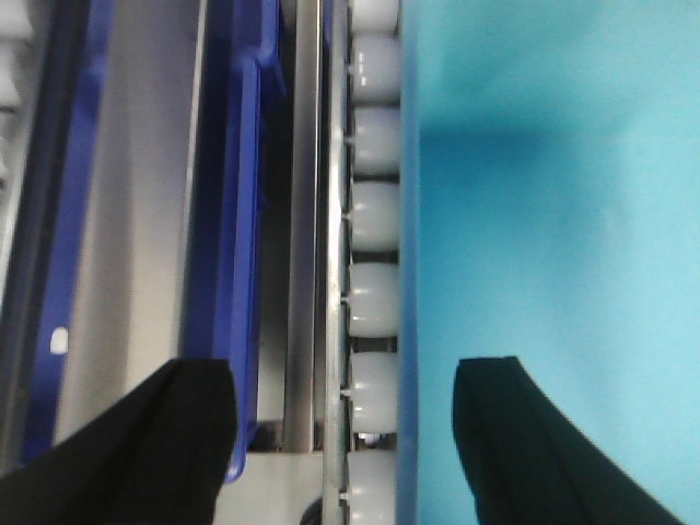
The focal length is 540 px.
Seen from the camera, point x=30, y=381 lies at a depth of 9.5 in.
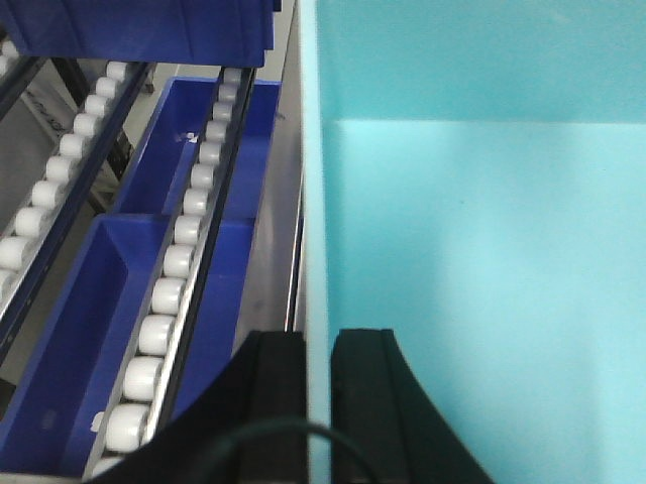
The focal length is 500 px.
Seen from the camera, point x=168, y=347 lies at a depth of 15.3 in.
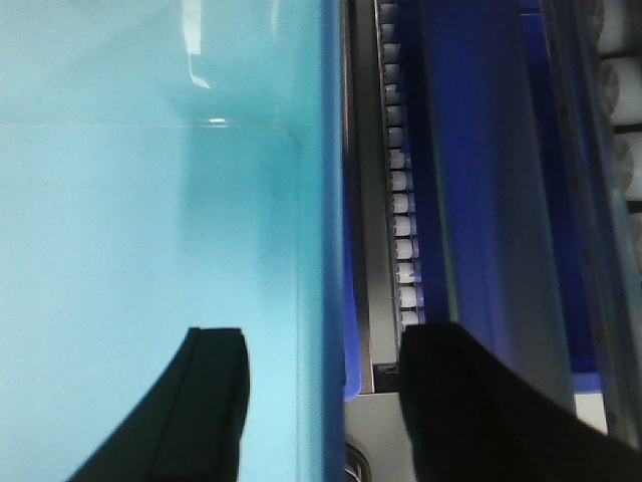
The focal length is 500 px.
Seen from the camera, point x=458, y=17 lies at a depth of 7.7 in.
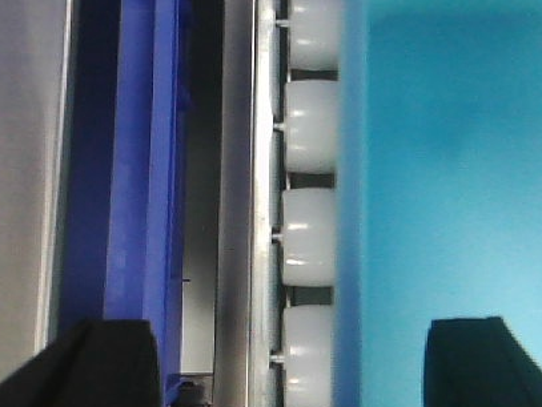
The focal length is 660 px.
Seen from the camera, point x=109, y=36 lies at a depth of 8.4 in.
